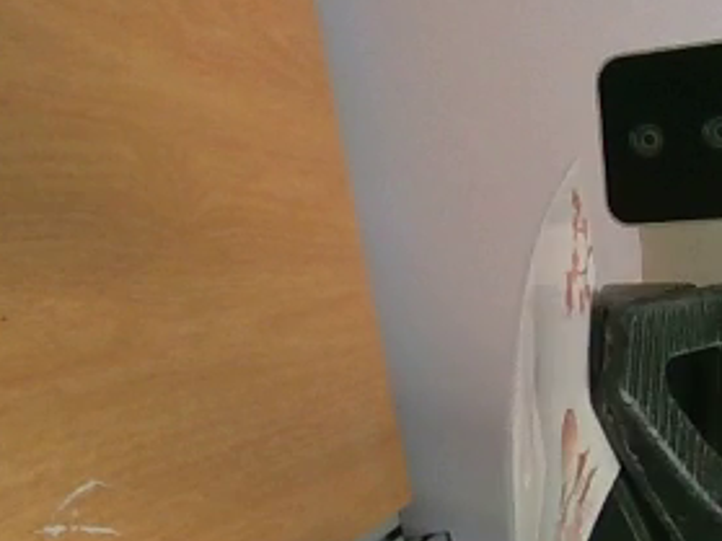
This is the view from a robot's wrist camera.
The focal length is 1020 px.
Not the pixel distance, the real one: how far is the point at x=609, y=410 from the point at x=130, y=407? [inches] It comes to 13.6 in.
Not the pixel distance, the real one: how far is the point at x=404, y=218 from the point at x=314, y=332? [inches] It comes to 6.8 in.
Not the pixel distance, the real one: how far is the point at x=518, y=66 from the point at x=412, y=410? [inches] It comes to 10.9 in.
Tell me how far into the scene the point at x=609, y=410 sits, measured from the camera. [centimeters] Around 14.7 cm.
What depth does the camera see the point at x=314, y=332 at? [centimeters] About 65.4 cm.
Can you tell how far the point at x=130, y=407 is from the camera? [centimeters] I'd estimate 46.2 cm.
